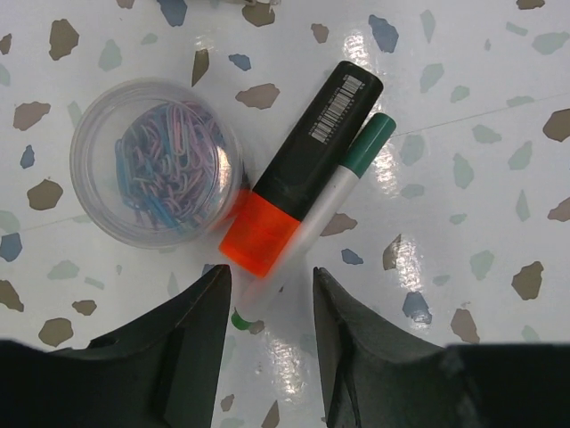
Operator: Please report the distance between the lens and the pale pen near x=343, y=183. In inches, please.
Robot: That's 6.5 inches.
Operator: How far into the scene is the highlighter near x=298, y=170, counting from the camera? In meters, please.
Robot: It's about 0.155 meters away.
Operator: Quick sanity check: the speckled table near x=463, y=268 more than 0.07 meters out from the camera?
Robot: yes
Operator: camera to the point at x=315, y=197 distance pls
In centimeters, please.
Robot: The point at x=315, y=197 sits about 16.1 centimeters away.
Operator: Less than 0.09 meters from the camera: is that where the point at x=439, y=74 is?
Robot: no
